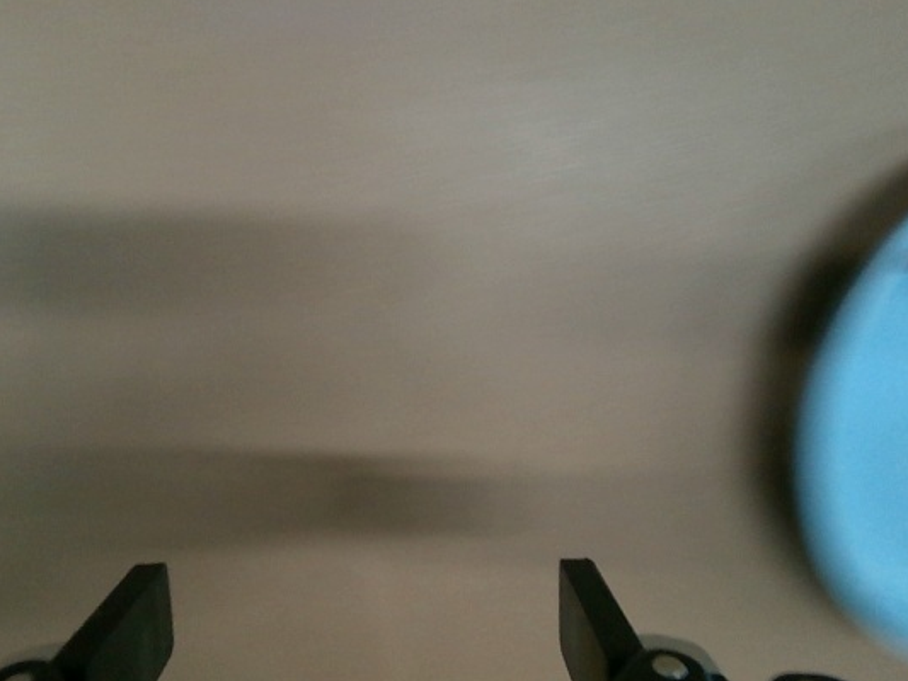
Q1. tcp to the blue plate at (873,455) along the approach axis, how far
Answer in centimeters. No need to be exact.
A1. 6cm

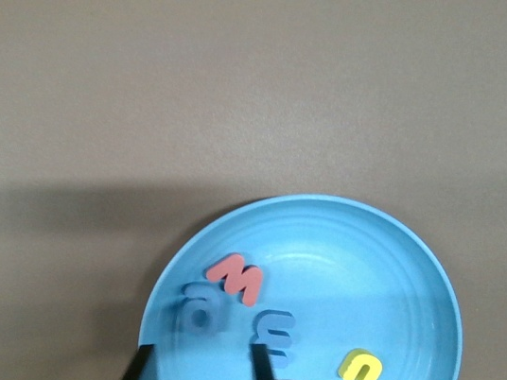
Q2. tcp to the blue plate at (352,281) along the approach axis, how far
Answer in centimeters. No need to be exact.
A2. 7cm

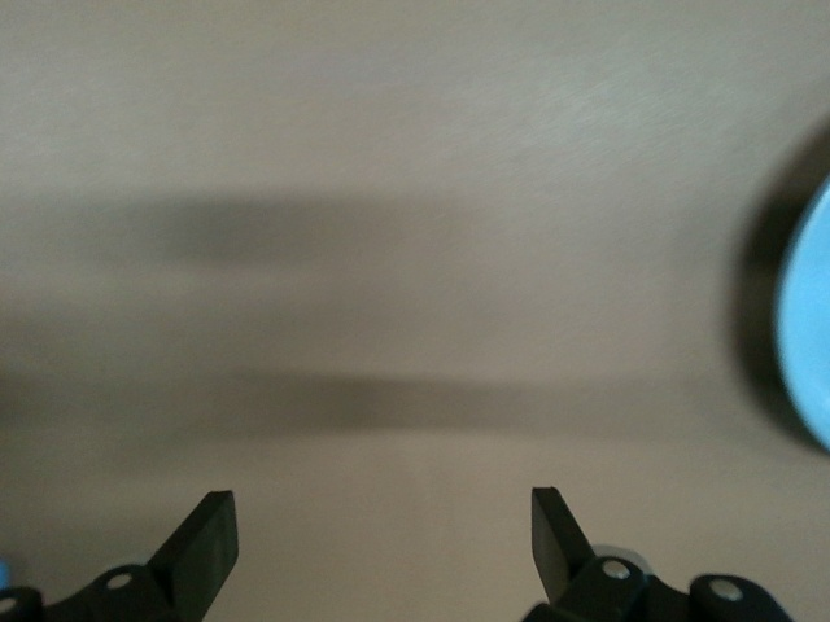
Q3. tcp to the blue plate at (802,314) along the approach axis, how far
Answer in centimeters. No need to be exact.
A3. 6cm

